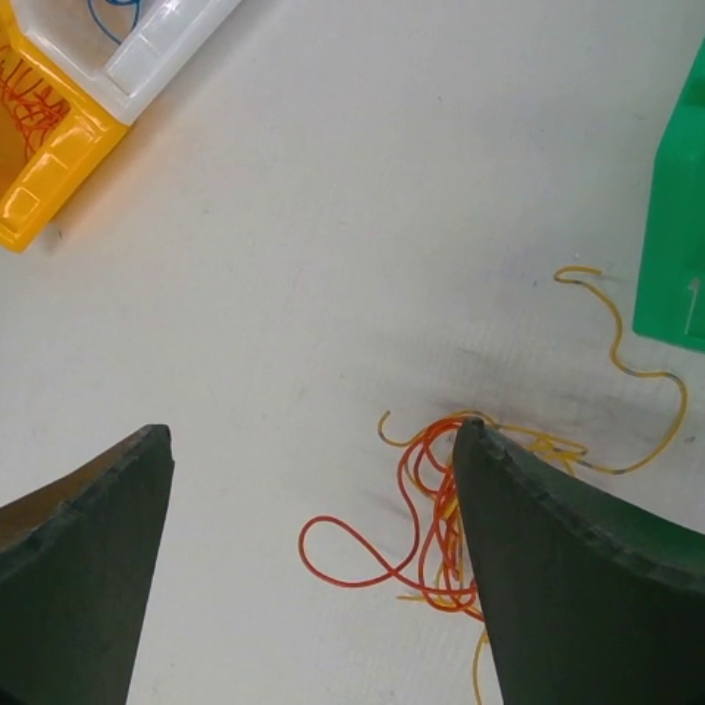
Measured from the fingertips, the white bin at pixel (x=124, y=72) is 27.2 centimetres away.
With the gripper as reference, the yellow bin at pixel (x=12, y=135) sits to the left.
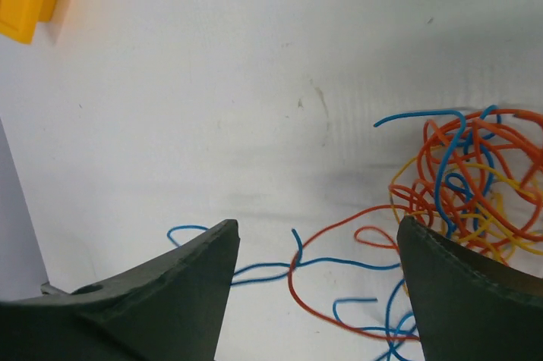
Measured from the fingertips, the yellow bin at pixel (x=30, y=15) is 37.2 centimetres away.
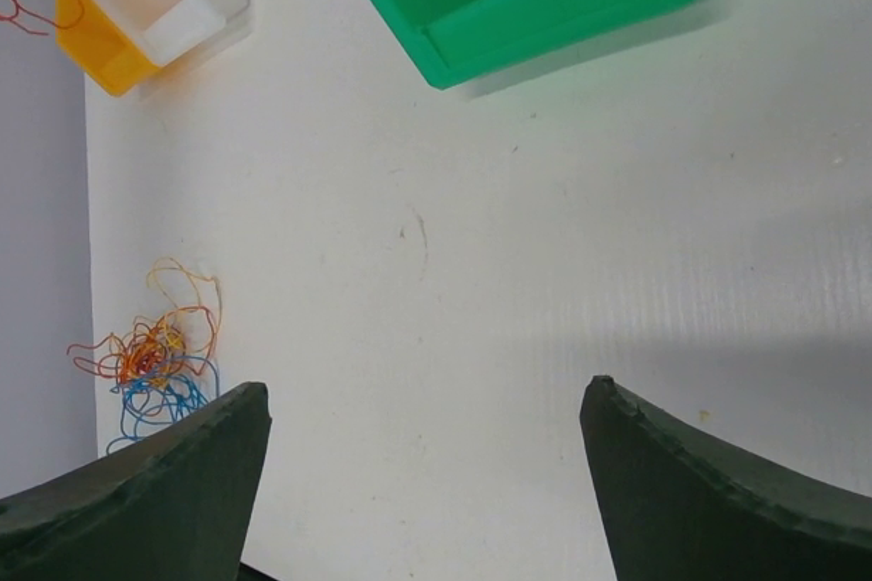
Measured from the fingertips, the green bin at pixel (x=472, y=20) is 16.6 centimetres away.
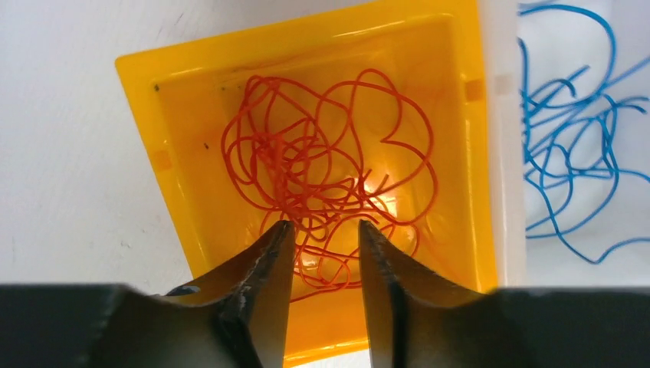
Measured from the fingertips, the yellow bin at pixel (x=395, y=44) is 10.3 centimetres away.
